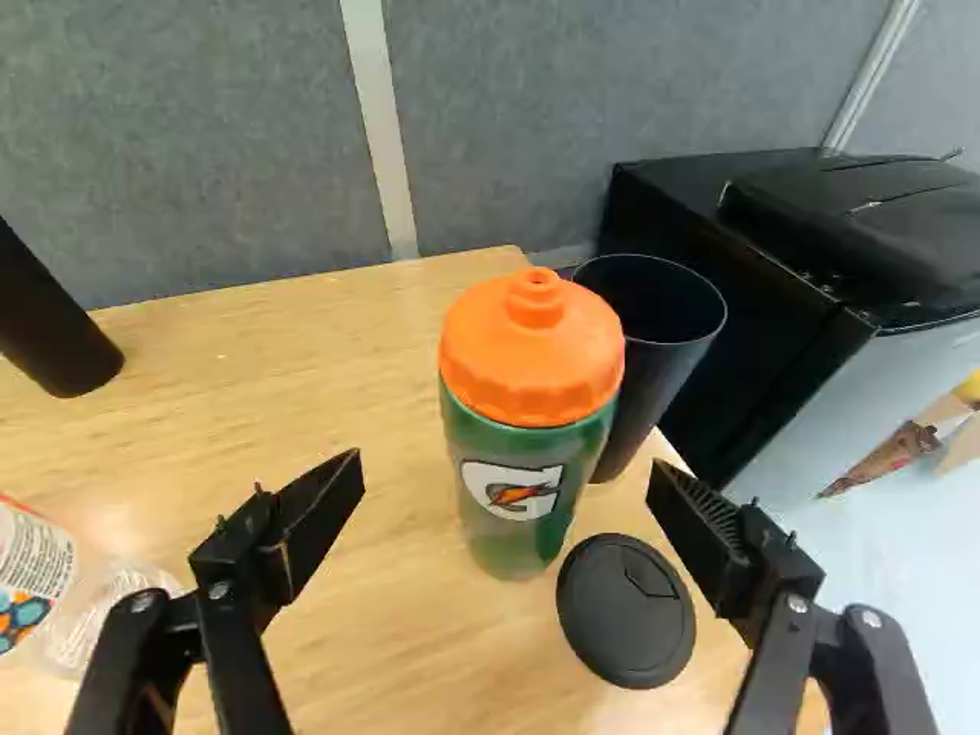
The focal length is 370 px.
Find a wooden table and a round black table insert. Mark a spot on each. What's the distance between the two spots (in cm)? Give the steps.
Wooden table: pixel (385, 614), depth ≈ 23.5 cm
Round black table insert: pixel (627, 611), depth ≈ 23.7 cm
Difference across the image ≈ 15.7 cm
Depth difference = 23.7 - 23.5 = 0.2 cm
Straight-line distance = √(difference across the image² + depth difference²) = √(15.7² + 0.2²) = 15.7 cm
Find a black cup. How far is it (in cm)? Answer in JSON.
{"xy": [662, 328], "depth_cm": 25.3}
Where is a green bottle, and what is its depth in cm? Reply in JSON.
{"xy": [513, 529], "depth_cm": 17.9}
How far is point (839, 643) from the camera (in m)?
0.10
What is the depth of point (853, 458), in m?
0.69
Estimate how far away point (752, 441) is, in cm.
43.4
